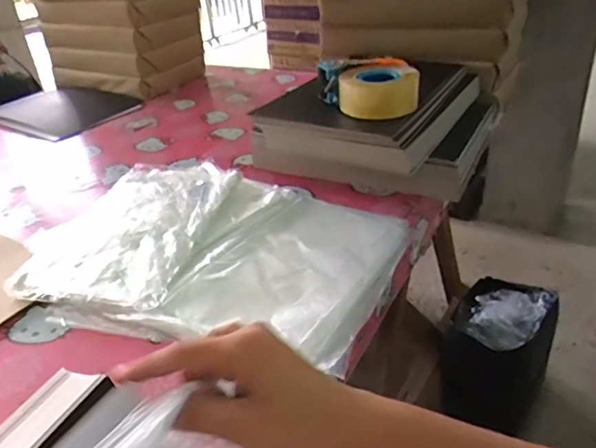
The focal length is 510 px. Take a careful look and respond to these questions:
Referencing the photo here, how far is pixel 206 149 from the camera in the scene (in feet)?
3.423

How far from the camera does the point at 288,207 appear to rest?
810 millimetres

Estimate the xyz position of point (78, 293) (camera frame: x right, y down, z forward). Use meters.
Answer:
(-0.276, 0.088, 0.648)

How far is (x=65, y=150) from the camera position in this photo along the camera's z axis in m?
1.105

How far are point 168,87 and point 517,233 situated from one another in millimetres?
1521

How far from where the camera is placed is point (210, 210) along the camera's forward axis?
788 millimetres

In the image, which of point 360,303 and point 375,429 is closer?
point 375,429

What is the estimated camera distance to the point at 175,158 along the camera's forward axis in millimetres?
1020

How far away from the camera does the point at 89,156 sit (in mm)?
1069

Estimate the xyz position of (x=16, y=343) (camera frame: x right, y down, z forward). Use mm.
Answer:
(-335, 142, 613)

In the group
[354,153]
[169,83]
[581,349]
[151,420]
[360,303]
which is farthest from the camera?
[581,349]

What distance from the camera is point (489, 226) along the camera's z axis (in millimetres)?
2124

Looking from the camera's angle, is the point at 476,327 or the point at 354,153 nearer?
the point at 354,153

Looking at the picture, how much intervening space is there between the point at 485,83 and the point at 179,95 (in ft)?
2.613

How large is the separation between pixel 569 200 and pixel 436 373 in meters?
1.430

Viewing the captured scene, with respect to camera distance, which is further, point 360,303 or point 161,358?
point 360,303

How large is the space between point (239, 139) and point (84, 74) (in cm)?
64.1

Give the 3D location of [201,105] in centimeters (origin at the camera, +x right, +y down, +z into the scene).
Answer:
(-24.4, -30.0, 130.7)

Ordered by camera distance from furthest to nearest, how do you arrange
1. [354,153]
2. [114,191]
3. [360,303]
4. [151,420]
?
[114,191] > [354,153] > [360,303] > [151,420]

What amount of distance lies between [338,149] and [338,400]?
0.552m

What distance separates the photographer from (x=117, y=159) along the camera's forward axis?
105.4 centimetres

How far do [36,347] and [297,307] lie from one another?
312mm

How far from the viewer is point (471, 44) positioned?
999 mm
